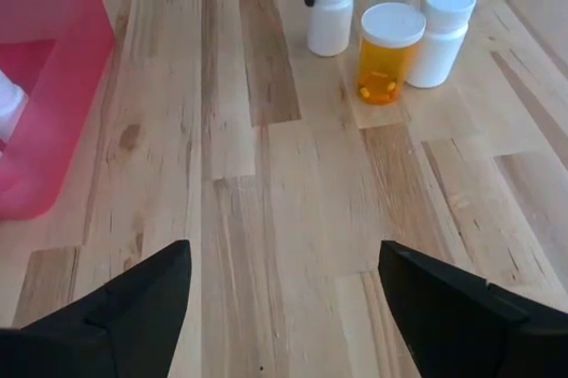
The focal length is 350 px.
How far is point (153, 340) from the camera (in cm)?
7.6
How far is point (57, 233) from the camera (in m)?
0.269
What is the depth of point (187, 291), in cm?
10.0
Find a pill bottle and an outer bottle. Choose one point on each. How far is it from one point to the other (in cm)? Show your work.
Pill bottle: pixel (393, 22), depth ≈ 25.0 cm
Outer bottle: pixel (321, 39), depth ≈ 32.0 cm
Difference in the image plane ≈ 4.3 cm
Depth difference = 32.0 - 25.0 = 7.0 cm
Distance = √(difference in the image plane² + depth difference²) = √(4.3² + 7.0²) = 8.2 cm
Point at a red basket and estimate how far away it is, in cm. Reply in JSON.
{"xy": [44, 38], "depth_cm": 40.1}
